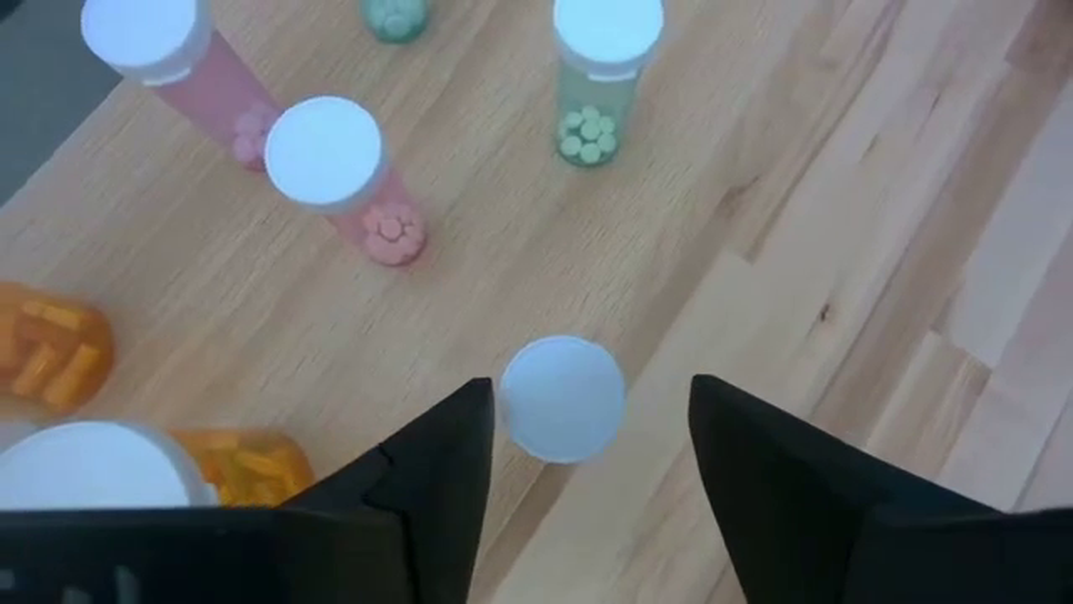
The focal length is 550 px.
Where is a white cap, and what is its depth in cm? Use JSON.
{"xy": [560, 383], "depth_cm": 11.1}
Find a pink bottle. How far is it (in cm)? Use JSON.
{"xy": [155, 39], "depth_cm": 12.3}
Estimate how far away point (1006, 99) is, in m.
0.355
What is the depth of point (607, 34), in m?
0.126
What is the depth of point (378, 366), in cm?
17.2
